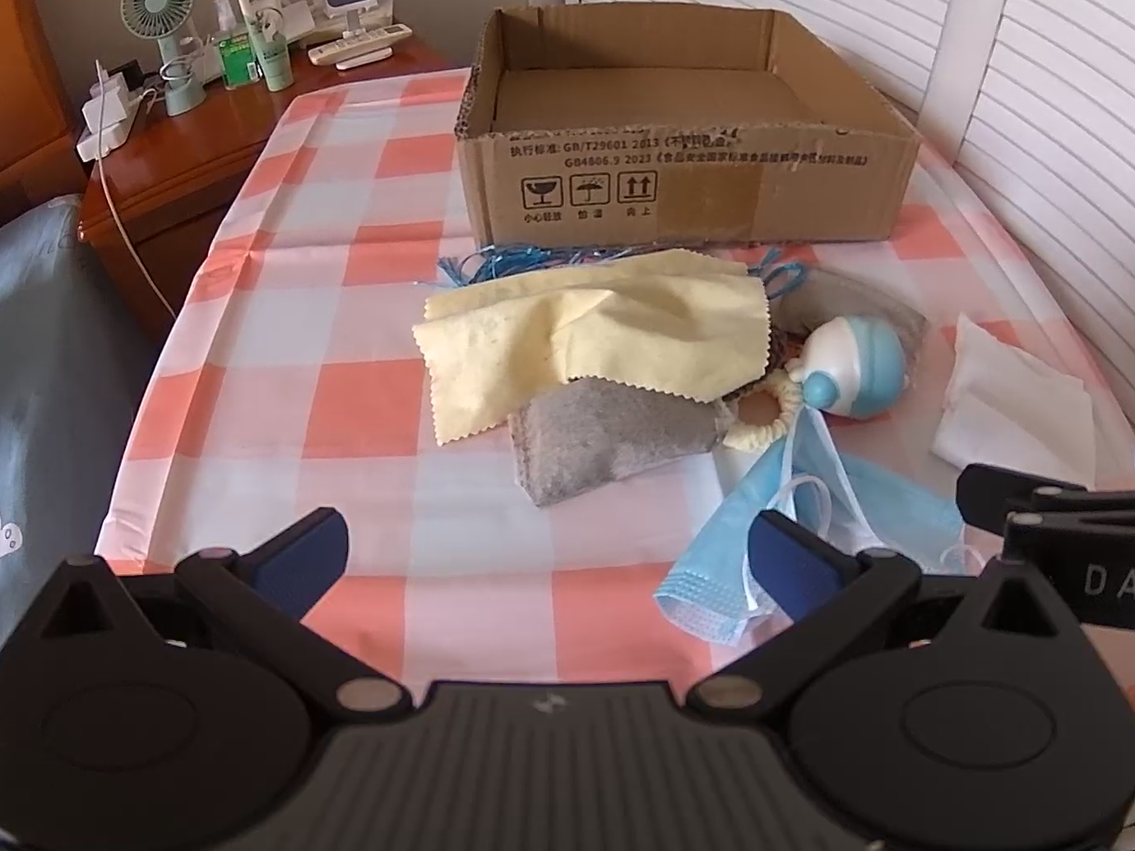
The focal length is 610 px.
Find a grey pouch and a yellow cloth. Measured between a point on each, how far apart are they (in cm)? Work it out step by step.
Grey pouch: pixel (586, 434), depth ≈ 23.9 cm
Yellow cloth: pixel (681, 323), depth ≈ 26.2 cm
Difference in the image plane ≈ 6.3 cm
Depth difference = 26.2 − 23.9 = 2.3 cm
Total distance = √(difference in the image plane² + depth difference²) = √(6.3² + 2.3²) = 6.7 cm
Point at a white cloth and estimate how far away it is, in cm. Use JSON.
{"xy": [1015, 412], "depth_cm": 23.3}
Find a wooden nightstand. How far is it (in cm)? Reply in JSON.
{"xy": [174, 178], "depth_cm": 54.7}
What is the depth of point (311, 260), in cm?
34.6
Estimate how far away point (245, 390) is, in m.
0.285
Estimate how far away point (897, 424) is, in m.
0.256
